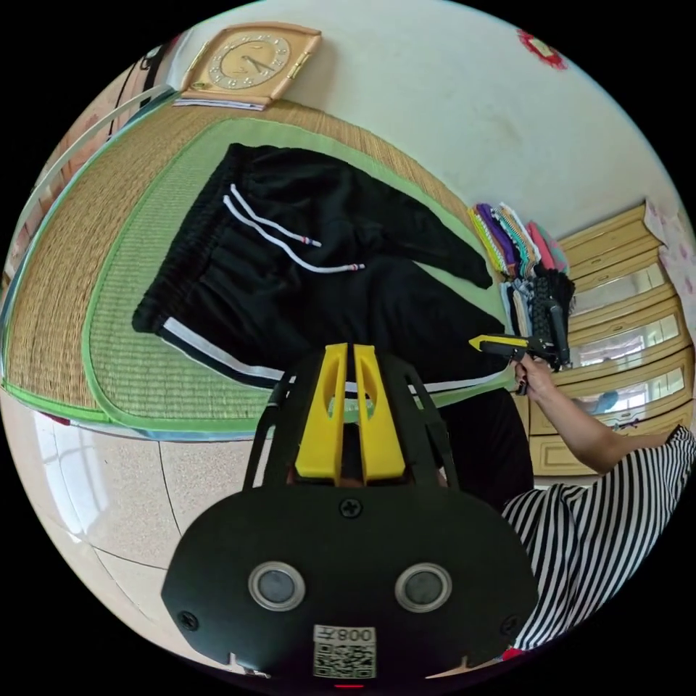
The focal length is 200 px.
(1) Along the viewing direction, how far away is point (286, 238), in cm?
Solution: 21.7 cm
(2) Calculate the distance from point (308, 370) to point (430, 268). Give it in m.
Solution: 0.391 m
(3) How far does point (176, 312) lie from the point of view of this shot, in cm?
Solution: 13.5 cm
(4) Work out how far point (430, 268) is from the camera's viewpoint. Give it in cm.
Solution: 39.0 cm
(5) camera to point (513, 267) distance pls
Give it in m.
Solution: 0.691 m
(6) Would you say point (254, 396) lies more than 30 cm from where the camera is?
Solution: no
